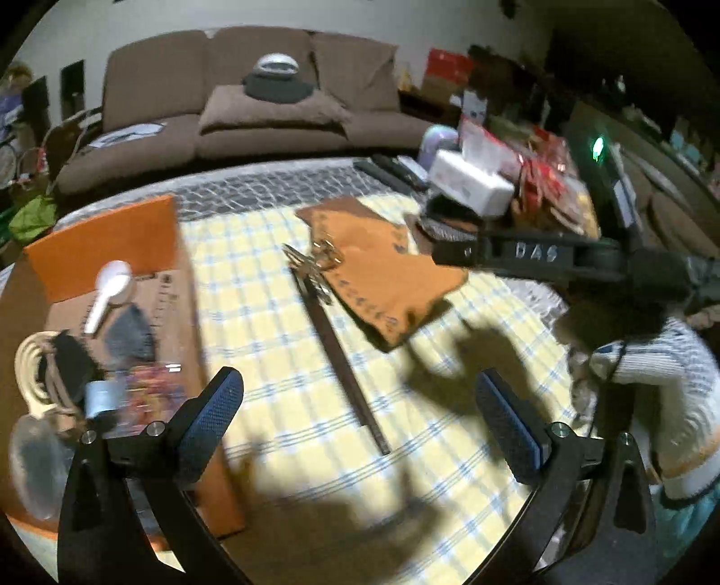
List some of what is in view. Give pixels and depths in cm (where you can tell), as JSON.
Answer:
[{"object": "dark strap", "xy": [342, 356], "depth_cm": 24.8}, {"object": "checked cloth", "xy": [270, 315], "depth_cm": 26.9}, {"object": "orange pouch", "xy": [383, 275], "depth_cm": 29.1}, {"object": "gold chain", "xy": [322, 259]}]

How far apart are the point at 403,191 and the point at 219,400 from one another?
0.524m

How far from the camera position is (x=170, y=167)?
0.735m

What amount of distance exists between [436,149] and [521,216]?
30.0 cm

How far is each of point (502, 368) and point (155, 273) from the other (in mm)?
412

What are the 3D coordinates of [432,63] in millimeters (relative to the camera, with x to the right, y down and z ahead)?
(589, -1800, 1595)

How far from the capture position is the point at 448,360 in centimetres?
26.7

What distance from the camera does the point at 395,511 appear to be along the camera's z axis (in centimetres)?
15.7

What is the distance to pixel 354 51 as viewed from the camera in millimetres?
1151

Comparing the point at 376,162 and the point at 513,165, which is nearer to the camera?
the point at 513,165

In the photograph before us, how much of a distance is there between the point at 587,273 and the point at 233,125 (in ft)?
3.347

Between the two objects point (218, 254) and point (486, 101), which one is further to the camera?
point (486, 101)

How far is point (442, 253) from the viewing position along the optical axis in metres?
0.179

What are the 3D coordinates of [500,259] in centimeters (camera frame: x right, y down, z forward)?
(7.1, -1.5, 12.5)

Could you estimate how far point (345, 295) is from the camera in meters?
0.290

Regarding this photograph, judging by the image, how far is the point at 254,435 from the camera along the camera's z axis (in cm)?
18.2

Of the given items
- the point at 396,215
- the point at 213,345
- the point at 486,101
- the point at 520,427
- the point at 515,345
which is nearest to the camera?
the point at 520,427

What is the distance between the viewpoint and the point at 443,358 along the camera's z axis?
26.7cm
